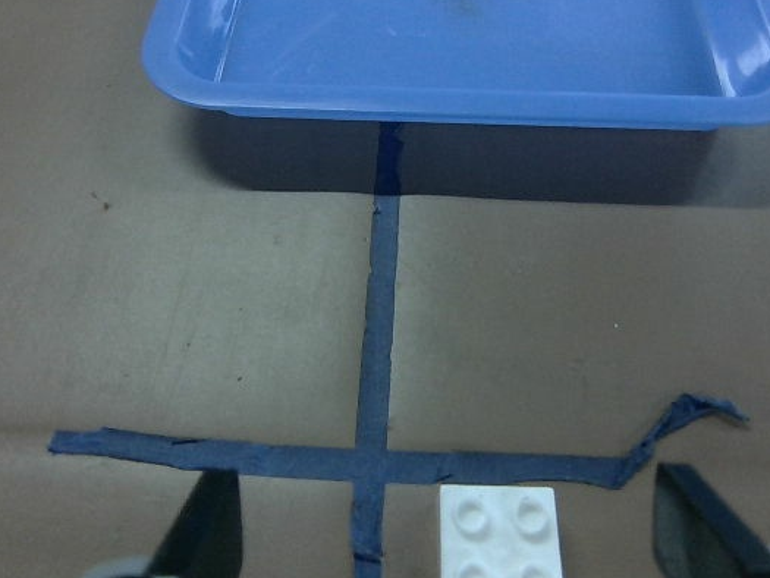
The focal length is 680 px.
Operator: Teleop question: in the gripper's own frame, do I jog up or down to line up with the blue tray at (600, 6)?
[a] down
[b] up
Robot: b
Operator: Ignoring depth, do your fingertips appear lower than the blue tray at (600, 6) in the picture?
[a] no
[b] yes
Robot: b
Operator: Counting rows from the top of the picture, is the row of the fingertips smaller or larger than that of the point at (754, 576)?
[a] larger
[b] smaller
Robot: b
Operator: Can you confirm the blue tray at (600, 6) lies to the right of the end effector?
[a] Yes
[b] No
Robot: a
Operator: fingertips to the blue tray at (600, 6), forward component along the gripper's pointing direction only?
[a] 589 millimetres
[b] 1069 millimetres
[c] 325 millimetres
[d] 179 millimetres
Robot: d
